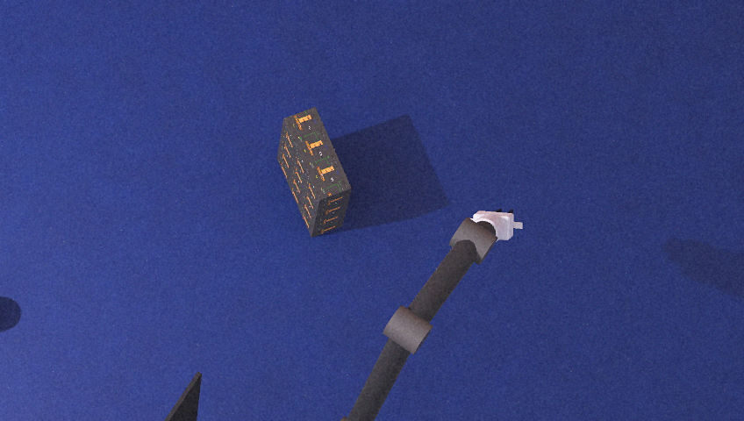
Depth of the box @ <313, 172> from the viewer? Round it. Answer in a sentence.
The box @ <313, 172> sits about 4.6 meters away.
Distance of point <560, 402> from the lens? Round it. Tell me briefly.
About 4.8 meters.
Give the depth of point <71, 209> relative to the camera. Round it. Tell me briefly.
4.8 meters from the camera.
Report the depth value at point <334, 218>. Round it. Answer in a sentence.
It's 4.8 meters away.
What distance separates point <196, 405> from the camera? Round it. Answer in a sentence.
That's 4.4 meters.
What's the depth to point <310, 214>? Round it. Answer in a sentence.
The camera is 4.8 meters from point <310, 214>.
What's the distance to point <273, 298> from the camera position? Round it. Tell me briefly.
Approximately 4.8 meters.
What's the camera depth reading for point <671, 153>? Round it. Tell me briefly.
About 4.9 meters.
